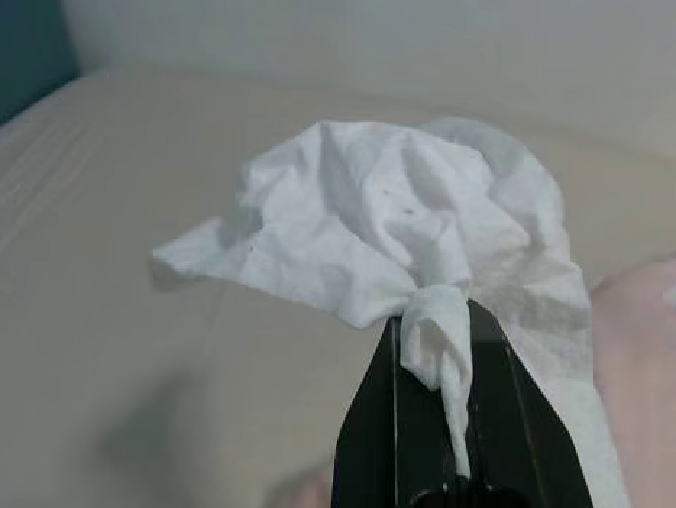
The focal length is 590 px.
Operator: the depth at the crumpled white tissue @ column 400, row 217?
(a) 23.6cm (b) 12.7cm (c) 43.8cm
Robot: b
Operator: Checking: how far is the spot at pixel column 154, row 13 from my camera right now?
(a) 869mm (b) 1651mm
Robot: a
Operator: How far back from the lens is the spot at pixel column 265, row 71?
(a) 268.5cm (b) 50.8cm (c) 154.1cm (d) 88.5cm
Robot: d
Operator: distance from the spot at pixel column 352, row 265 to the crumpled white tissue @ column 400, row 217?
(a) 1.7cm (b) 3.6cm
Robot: a
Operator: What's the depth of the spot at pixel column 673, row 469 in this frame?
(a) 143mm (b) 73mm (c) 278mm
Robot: c
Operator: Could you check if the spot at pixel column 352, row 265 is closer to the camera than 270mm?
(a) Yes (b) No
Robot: a
